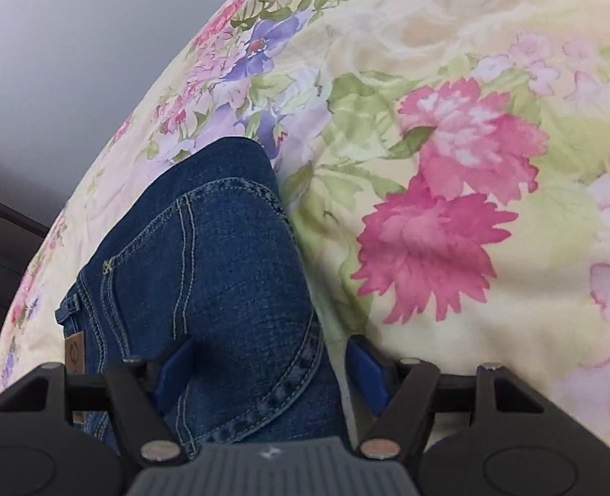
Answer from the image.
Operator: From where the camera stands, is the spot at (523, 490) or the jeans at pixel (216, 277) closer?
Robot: the spot at (523, 490)
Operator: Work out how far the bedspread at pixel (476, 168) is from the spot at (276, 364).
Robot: 106 mm
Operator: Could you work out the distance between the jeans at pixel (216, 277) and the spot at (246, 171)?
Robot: 54 mm
